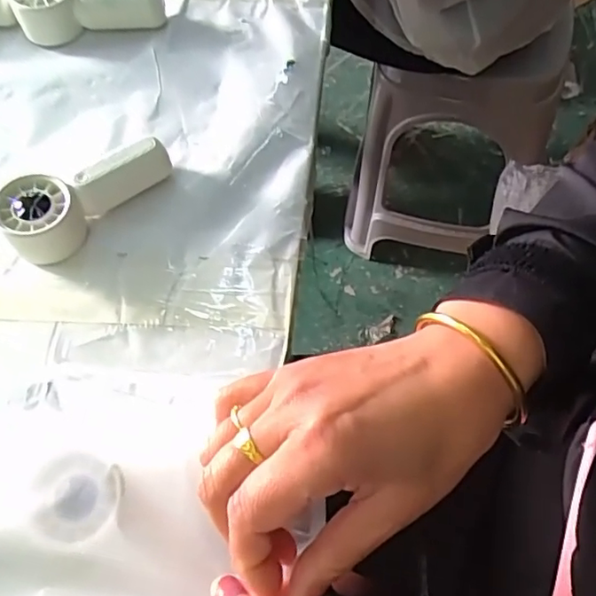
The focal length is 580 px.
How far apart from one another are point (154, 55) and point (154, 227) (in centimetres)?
15.9

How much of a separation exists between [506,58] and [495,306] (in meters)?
0.658

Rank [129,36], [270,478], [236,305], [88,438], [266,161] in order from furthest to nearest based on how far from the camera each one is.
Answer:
1. [129,36]
2. [266,161]
3. [236,305]
4. [88,438]
5. [270,478]

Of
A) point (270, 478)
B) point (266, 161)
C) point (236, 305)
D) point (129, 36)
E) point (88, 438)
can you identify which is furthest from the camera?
point (129, 36)

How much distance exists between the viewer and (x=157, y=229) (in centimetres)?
38.6

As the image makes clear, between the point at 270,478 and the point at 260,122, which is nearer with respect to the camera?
the point at 270,478

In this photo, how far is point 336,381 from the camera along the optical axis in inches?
9.28

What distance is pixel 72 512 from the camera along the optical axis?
26.7 cm

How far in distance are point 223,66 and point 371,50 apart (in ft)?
1.334

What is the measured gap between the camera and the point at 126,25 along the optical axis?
466 millimetres

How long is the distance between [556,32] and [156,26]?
0.580 m

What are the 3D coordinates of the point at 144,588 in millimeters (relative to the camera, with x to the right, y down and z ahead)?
(-67, 126, 256)

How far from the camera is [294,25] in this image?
0.466 m

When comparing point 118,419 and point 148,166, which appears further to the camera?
point 148,166

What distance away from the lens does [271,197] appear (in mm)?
389

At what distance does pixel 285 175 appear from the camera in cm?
39.8

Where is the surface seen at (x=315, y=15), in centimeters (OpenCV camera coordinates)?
(1.4, -23.0, 47.4)

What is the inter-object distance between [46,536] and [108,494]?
0.103ft

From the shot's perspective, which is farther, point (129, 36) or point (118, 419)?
point (129, 36)

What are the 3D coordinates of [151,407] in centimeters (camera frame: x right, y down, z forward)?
(-7.9, 5.9, 31.9)

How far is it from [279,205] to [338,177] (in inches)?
38.56

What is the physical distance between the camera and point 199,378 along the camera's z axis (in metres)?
0.331

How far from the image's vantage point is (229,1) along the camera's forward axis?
0.485 meters
